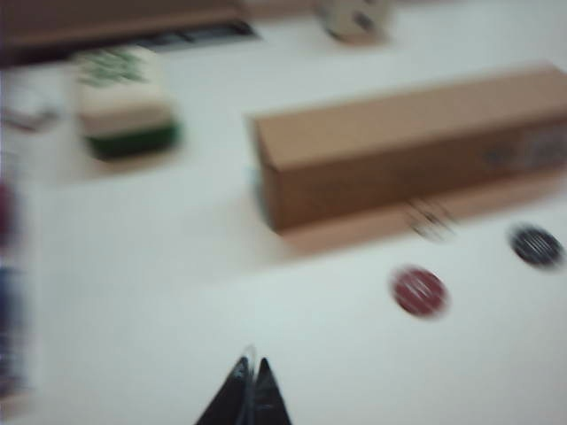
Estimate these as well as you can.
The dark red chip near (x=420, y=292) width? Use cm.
It measures about 4 centimetres.
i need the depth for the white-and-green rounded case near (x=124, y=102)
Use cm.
Roughly 35 centimetres from the viewpoint.
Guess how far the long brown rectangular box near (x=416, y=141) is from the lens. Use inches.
Around 12 inches.
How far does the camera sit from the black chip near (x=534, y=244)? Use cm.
Close to 32 centimetres.
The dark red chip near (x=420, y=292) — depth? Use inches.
12 inches.
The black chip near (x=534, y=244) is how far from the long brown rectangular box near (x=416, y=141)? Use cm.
Around 13 centimetres, point to point.
